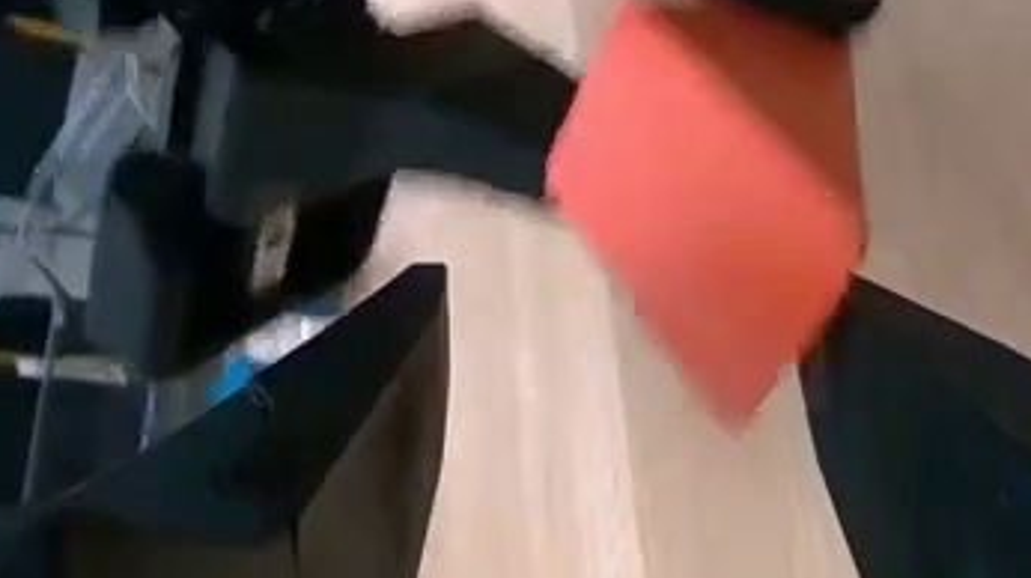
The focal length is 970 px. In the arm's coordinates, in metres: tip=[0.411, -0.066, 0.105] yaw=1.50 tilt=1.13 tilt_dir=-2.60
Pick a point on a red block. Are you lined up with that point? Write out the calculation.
Red block: at (701, 171)
Spot straight below the gripper: (636, 316)
Offset right in the image ≈ 0.016 m
Offset up in the image ≈ 0.010 m
Image right, in the arm's axes = (cos(yaw), sin(yaw)) = (cos(1.50), sin(1.50)) = (0.071, 0.997)
Image up, in the arm's axes = (-sin(yaw), cos(yaw)) = (-0.997, 0.071)
Move = offset right × image right + offset up × image up = 0.016 × (0.071, 0.997) + 0.010 × (-0.997, 0.071) = (-0.009, 0.017) m
New position = tip + move = (0.411, -0.066) + (-0.009, 0.017) = (0.402, -0.049) m
Distance to move = √((-0.009)² + 0.017²) = 0.019 m
Lined up (within 0.02 m)? 0.019 < 0.02, so yes
